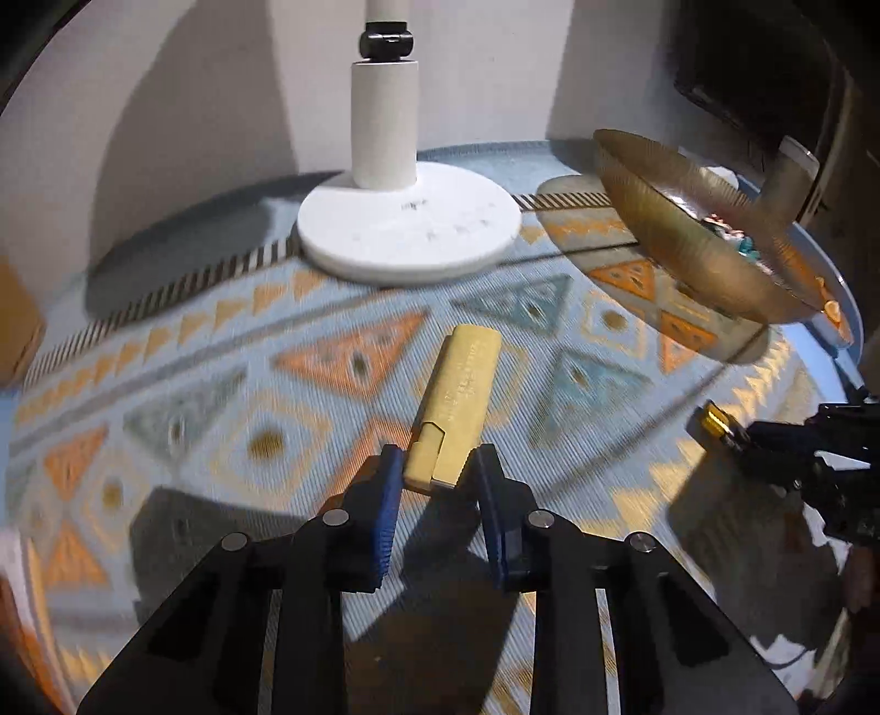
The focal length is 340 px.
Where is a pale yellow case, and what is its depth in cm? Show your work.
Position in the image: (456, 406)
Opposite edges: (426, 400), (484, 419)
Apparent size = √((484 - 426)² + (419 - 400)²) = 61 px
Physical size ≈ 2.5 cm
Distance = focal length · physical size / apparent size = 340 · 2.5 / 61 = 13.9 cm
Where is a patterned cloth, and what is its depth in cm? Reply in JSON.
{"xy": [240, 408], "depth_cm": 13.8}
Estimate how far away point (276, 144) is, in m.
0.221
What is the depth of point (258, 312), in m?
0.173
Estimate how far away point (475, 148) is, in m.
0.298
